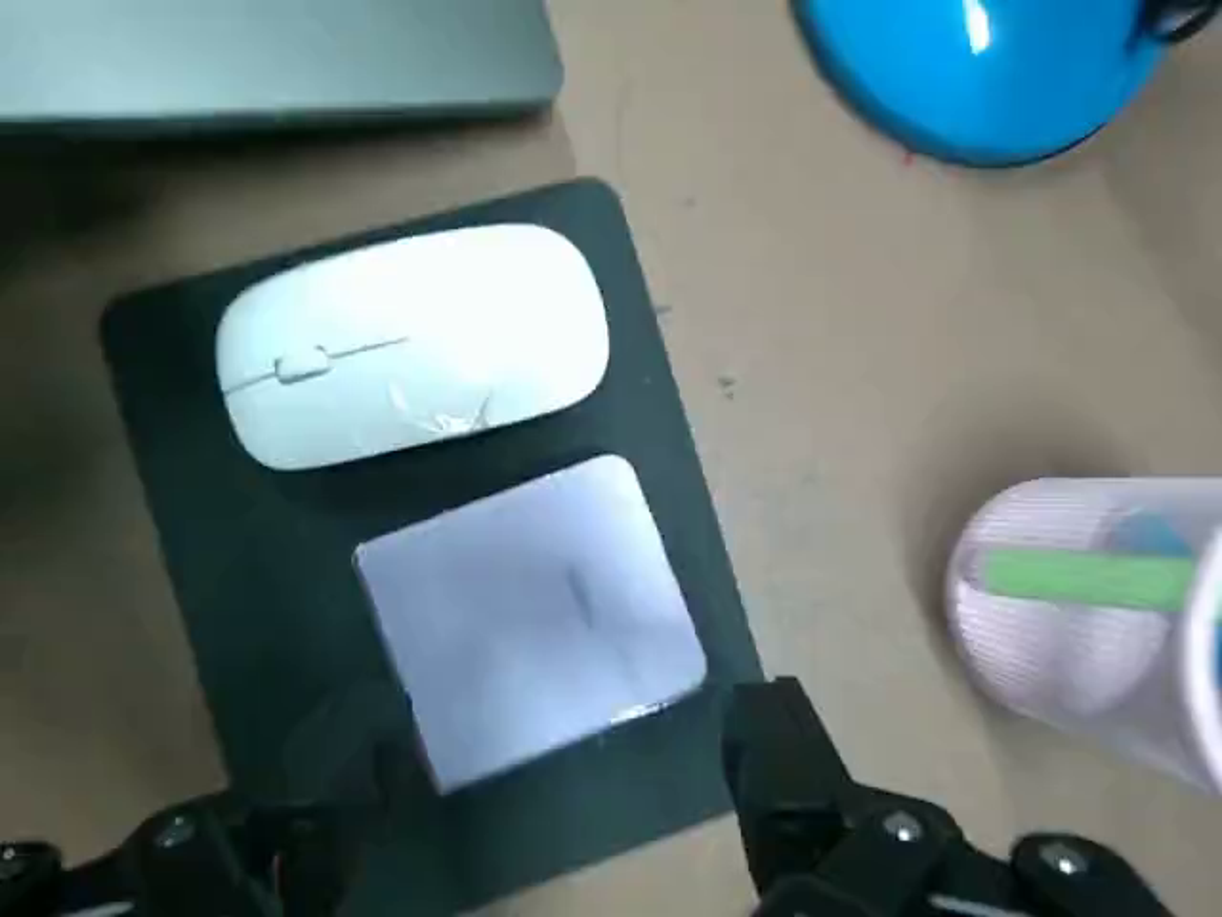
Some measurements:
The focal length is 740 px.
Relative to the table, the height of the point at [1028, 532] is 0.03 meters.
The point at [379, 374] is 0.03 meters above the table.
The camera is 0.23 meters above the table.
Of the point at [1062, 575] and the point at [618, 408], the point at [1062, 575] is higher.
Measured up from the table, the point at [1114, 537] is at 0.06 meters.
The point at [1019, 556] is 0.03 meters above the table.
